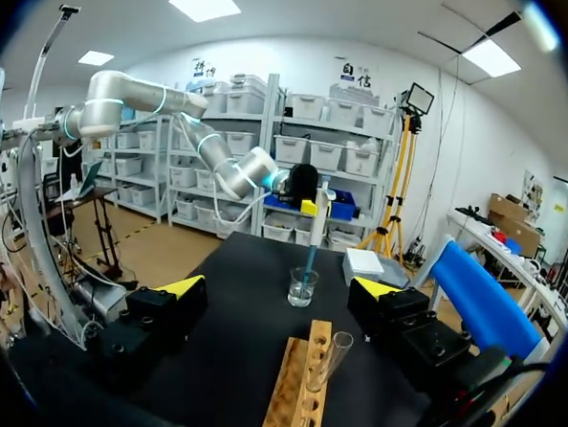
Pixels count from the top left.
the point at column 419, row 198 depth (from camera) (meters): 2.11
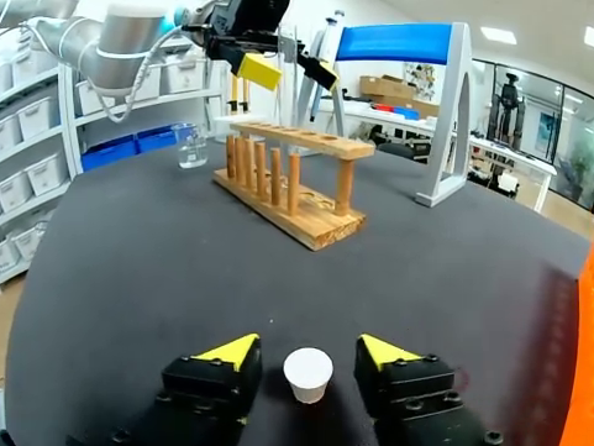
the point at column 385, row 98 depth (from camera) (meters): 3.02
